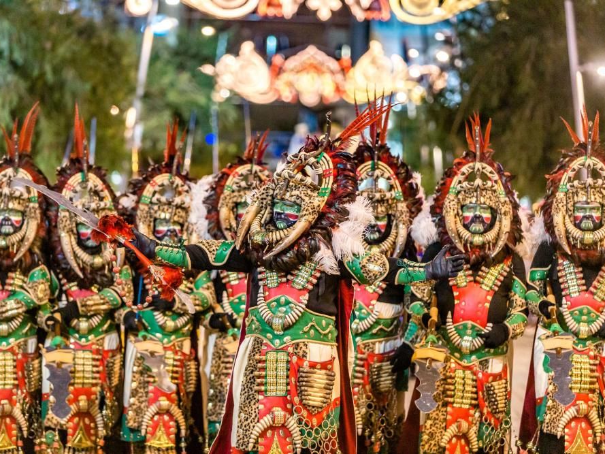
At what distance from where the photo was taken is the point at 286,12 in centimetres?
1828

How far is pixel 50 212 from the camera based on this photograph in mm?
8106

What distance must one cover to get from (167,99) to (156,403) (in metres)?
16.7

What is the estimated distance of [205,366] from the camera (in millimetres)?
9242

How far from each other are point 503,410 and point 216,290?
2344 mm

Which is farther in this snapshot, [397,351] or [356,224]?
[397,351]

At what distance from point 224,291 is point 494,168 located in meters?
2.22

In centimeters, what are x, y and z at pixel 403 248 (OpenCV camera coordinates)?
(76, 16, 826)

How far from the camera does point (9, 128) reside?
49.2ft

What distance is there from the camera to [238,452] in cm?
637

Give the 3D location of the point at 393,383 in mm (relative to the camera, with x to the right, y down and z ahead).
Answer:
(671, 1161, 8132)

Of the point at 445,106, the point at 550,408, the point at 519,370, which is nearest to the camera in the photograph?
the point at 550,408

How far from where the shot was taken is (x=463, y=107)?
51.1 feet

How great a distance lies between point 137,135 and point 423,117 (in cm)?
607

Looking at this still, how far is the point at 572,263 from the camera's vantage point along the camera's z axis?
7.52m

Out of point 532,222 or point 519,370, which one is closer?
point 532,222

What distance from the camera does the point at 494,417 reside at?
751 cm

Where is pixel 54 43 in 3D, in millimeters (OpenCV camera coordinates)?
(-3649, -2689, 16057)

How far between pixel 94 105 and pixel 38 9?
223 centimetres

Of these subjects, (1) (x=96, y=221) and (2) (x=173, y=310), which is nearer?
(1) (x=96, y=221)

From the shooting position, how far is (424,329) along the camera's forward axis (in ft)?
25.6

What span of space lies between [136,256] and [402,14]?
27.0ft

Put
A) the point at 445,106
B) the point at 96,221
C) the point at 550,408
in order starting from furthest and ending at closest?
the point at 445,106 > the point at 550,408 > the point at 96,221
